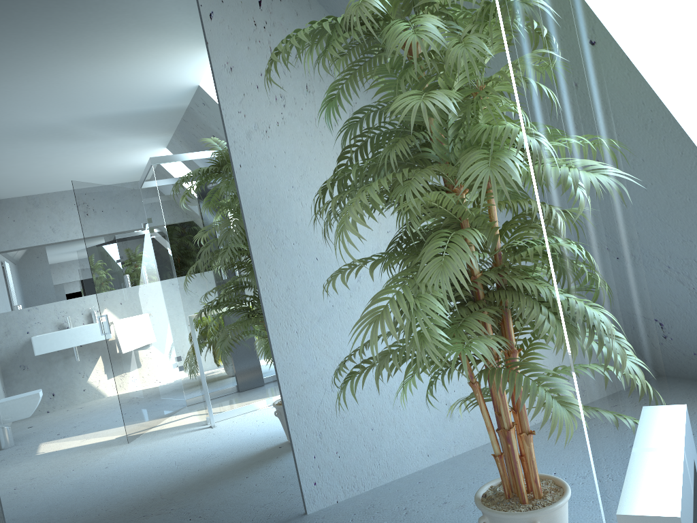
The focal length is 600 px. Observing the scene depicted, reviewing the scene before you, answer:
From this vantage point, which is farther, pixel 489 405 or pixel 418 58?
pixel 489 405

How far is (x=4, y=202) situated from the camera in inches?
88.8

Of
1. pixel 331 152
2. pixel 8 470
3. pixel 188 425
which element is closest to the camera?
pixel 8 470

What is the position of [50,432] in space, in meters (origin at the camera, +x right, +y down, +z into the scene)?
(-1.12, 0.64, 2.26)

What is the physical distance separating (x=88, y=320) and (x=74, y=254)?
0.26 metres

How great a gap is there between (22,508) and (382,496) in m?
1.42

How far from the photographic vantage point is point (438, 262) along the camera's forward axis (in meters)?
1.53

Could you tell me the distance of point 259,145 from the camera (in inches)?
105

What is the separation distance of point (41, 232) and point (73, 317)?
0.34m

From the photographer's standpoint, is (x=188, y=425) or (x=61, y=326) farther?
(x=188, y=425)

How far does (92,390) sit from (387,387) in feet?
4.17

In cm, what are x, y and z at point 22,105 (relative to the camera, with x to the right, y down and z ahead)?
(-124, -59, 230)

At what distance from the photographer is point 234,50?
2.64 meters

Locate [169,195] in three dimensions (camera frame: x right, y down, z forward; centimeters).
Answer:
(-74, -27, 250)

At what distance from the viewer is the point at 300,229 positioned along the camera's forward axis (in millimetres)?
2705

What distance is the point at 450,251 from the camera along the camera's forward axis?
1532 millimetres

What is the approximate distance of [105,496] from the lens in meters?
2.32

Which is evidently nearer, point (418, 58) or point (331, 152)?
point (418, 58)

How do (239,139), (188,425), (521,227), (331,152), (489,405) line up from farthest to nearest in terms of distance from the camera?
(489,405) → (331,152) → (239,139) → (188,425) → (521,227)

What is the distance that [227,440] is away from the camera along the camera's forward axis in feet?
8.27

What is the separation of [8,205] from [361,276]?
1.47 m

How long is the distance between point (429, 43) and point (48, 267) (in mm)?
1673

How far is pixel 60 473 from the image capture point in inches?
89.1
